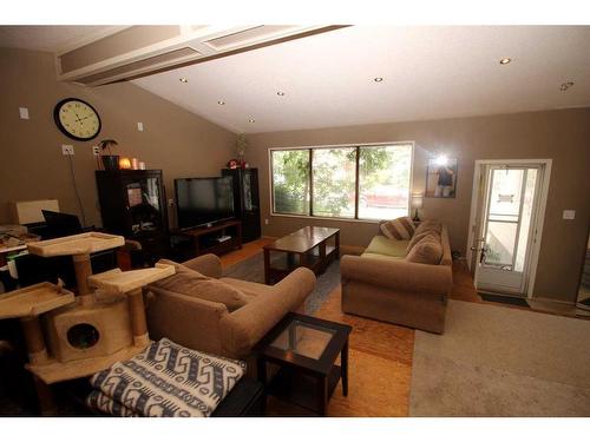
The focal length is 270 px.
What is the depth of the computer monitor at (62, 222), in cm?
242.7
